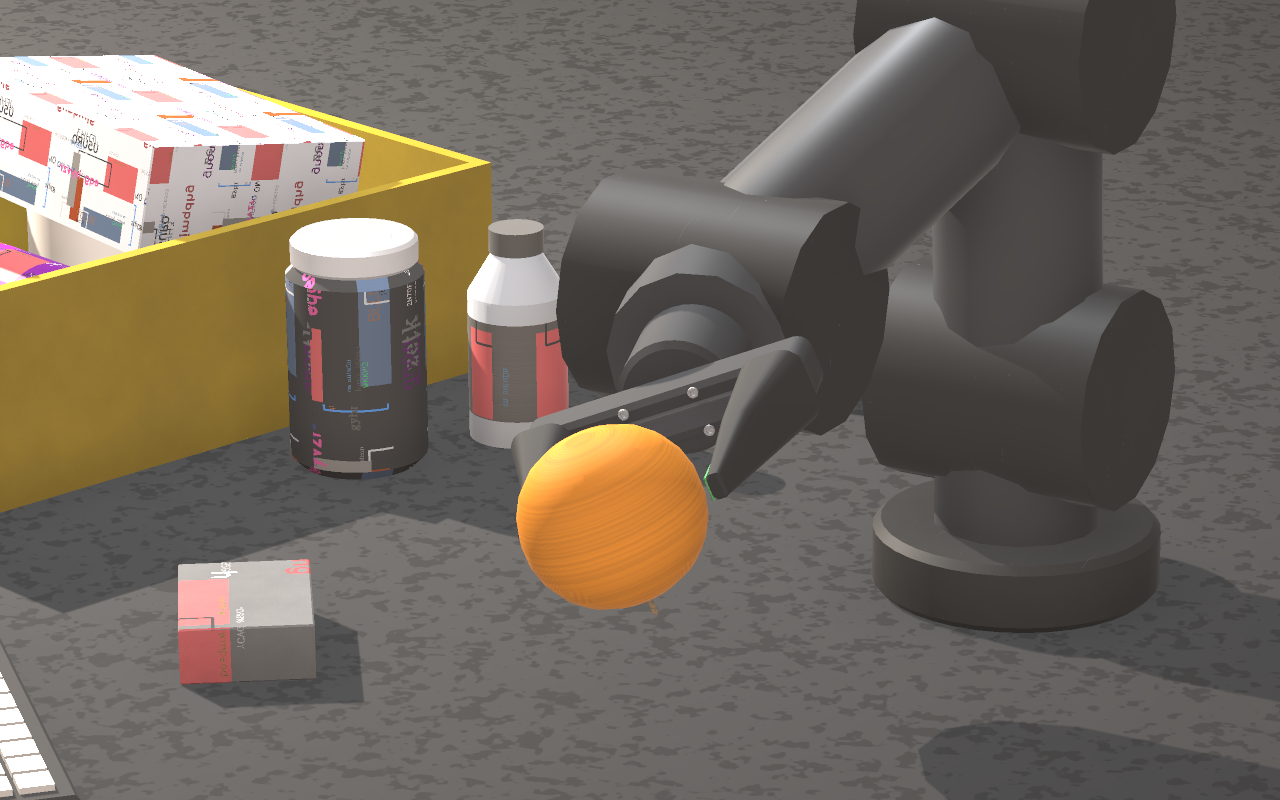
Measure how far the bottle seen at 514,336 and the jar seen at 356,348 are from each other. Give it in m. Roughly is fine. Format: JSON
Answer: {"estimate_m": 0.1}
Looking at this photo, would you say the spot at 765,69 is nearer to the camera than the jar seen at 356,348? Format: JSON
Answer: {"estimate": false}
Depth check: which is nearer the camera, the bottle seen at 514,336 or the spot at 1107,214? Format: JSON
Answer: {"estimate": "bottle seen at 514,336"}
